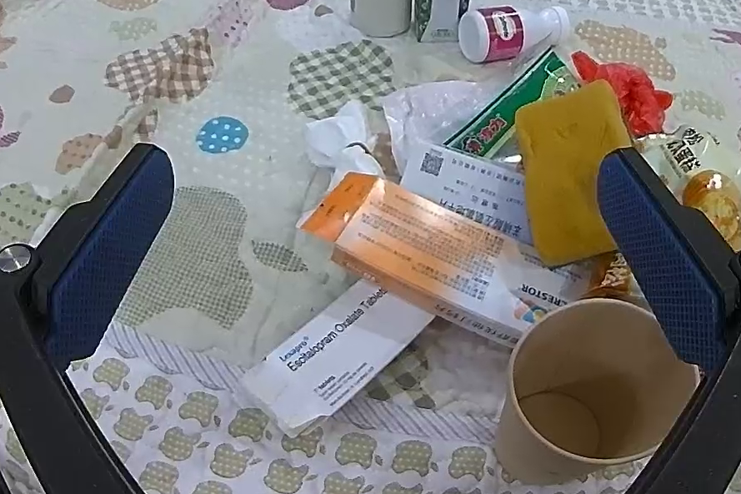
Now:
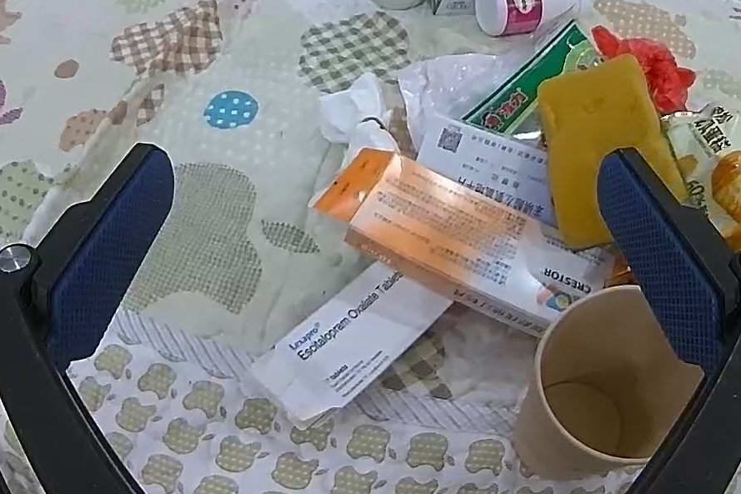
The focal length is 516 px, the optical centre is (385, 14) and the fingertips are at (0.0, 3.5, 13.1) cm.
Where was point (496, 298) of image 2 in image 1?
[475, 313]
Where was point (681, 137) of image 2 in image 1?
[654, 158]
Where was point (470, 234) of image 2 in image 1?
[449, 252]
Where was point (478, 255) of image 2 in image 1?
[457, 272]
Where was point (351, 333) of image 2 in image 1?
[338, 346]
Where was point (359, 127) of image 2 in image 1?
[345, 152]
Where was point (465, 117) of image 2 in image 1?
[446, 142]
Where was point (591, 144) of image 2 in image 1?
[566, 167]
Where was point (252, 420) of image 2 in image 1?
[245, 428]
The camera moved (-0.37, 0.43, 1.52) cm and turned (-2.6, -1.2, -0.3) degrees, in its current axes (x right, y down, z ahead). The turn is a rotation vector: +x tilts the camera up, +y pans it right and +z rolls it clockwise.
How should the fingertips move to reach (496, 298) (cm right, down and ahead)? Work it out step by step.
Same point in image 1: (475, 313)
Lens distortion: too large to triangulate
Estimated depth ~ 20.8 cm
Right of the camera ~ 5.1 cm
Down from the camera ~ 13.1 cm
From the fingertips = (right, down, depth) - fingertips = (5.1, 13.1, 20.8) - (0.0, 3.5, 13.1) = (5.1, 9.6, 7.7) cm
If I closed now, would that point be between the fingertips? no
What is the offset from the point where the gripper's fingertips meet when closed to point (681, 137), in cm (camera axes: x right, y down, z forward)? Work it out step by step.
Same point in image 1: (654, 158)
Lens distortion: too large to triangulate
Estimated depth ~ 23.9 cm
Right of the camera ~ 15.9 cm
Down from the camera ~ 6.6 cm
From the fingertips = (right, down, depth) - fingertips = (15.9, 6.6, 23.9) - (0.0, 3.5, 13.1) = (15.9, 3.1, 10.8) cm
If I closed now, would that point be between the fingertips? no
